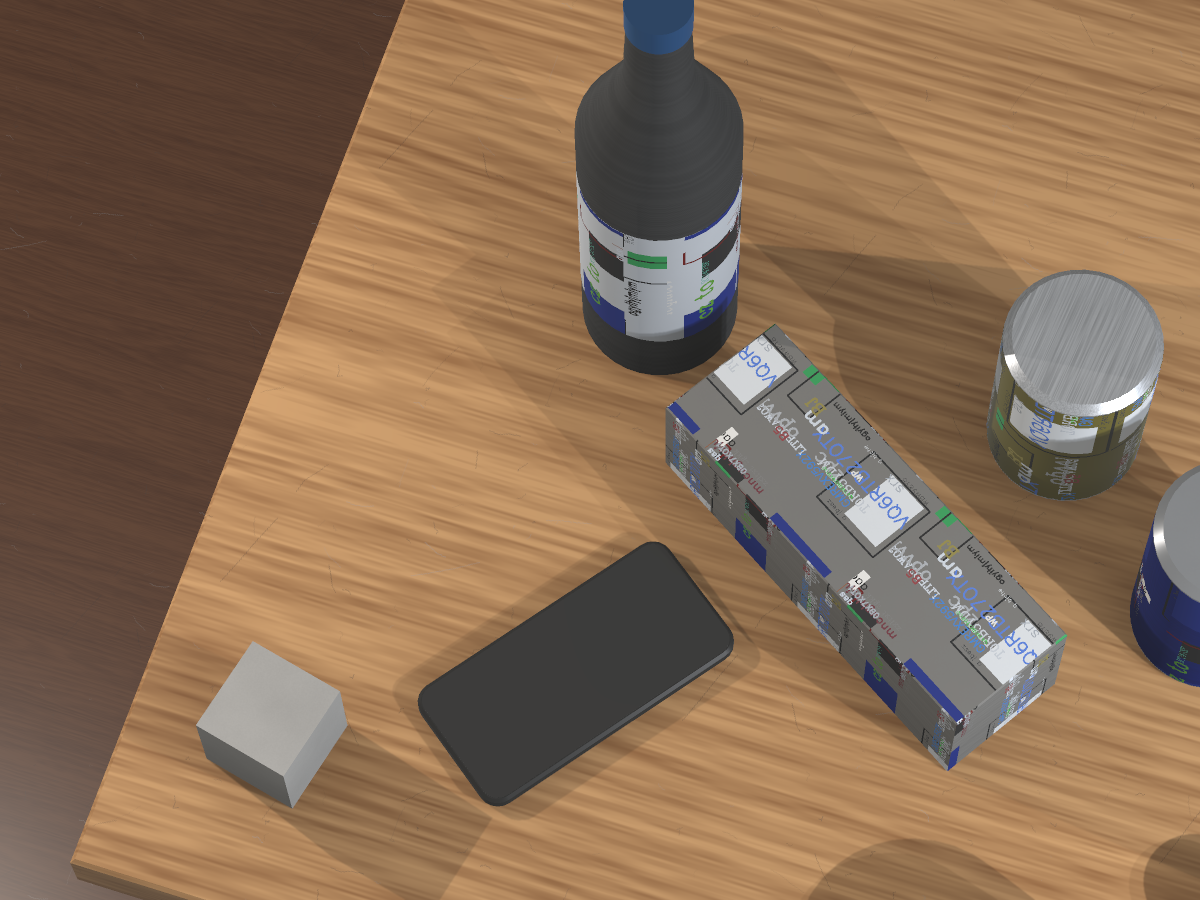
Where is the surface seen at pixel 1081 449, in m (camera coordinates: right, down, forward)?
(0.224, 0.000, 1.900)

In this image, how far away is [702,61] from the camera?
2.058 m

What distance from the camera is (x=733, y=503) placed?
1920 mm

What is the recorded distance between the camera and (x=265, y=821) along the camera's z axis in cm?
190.6

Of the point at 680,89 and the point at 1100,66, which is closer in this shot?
the point at 680,89

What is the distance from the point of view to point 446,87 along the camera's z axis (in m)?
2.055

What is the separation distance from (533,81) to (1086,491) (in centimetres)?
35.1

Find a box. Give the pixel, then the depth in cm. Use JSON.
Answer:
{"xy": [862, 546], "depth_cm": 188.2}

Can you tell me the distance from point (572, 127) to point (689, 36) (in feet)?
1.015

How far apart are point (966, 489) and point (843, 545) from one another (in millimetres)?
108

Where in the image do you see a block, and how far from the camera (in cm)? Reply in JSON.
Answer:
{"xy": [272, 724], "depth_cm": 187.4}

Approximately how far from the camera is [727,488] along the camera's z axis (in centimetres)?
191.2

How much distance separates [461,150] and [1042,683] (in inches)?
15.77

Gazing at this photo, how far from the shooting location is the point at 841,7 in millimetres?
2069

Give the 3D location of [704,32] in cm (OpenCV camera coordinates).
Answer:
(5.3, -21.1, 206.5)

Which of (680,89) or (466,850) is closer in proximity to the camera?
(680,89)

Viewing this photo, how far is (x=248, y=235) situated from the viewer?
2.712m

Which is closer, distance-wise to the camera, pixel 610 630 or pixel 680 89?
pixel 680 89

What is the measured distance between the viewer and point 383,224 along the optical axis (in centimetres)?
202.5
